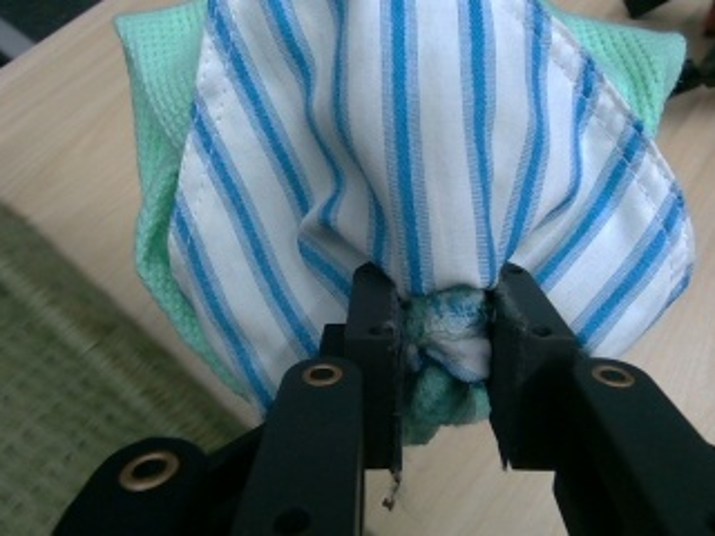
the striped cloth at pixel [425, 135] distance from lens - 8 centimeters
the green cloth at pixel [626, 68] distance from lens - 11 centimeters
point [535, 438] distance from lens - 8 centimeters
point [41, 485] distance from lens - 26 centimeters
point [278, 139] distance from lens - 10 centimeters
point [253, 251] distance from lens - 10 centimeters
closer one (point [115, 367], point [358, 324]) - point [358, 324]
